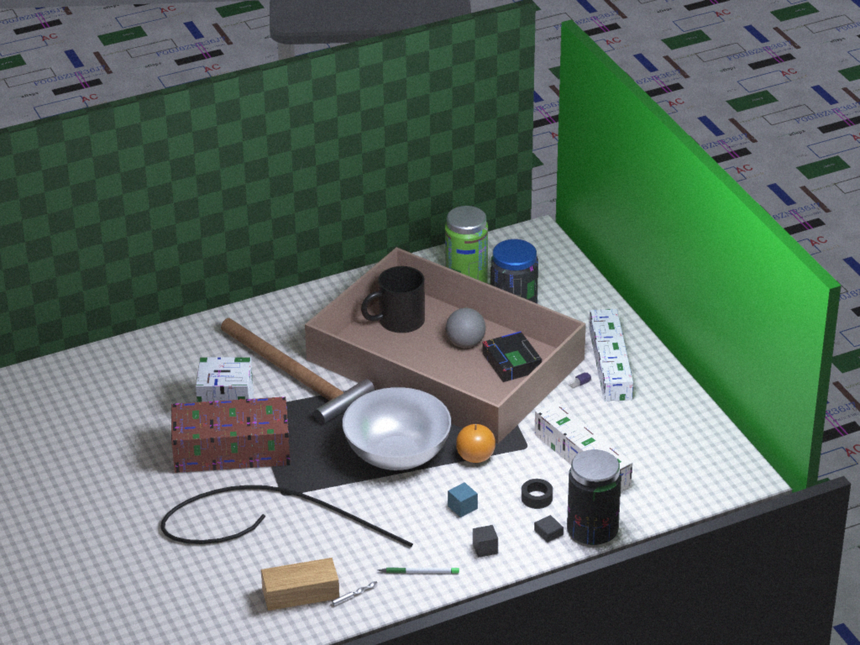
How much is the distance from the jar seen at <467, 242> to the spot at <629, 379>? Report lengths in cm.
38 cm.
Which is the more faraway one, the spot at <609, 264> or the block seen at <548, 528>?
The spot at <609, 264>.
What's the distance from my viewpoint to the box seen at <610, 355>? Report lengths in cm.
388 cm.
